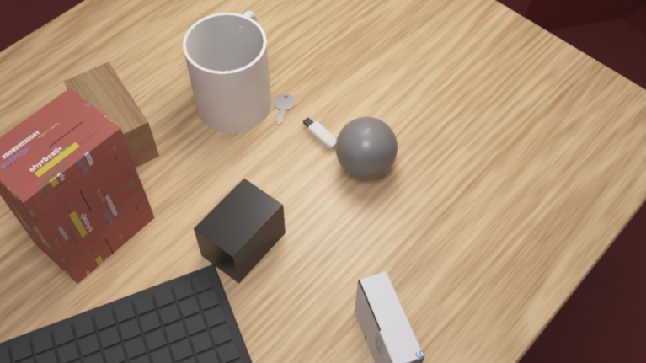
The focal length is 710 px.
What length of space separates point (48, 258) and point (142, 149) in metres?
0.147

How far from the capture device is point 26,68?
33.70 inches

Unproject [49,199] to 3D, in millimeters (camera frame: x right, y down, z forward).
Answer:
(-228, 15, 596)

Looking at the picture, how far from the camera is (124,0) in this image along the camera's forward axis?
36.25 inches

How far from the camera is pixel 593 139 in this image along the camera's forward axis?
807mm

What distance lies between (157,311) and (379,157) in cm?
26.6

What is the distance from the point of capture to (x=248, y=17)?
76.6 cm

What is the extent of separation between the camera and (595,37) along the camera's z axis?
5.730ft

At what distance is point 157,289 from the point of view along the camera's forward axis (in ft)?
2.253

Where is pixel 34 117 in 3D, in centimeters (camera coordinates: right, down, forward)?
(-25.0, -5.5, 61.9)

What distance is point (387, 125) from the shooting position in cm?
74.3

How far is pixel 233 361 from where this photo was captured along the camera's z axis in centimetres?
64.8

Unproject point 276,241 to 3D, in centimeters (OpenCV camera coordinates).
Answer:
(-4.8, 6.1, 72.8)

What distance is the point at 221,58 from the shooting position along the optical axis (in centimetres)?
82.2

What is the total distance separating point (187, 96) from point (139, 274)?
0.230 m
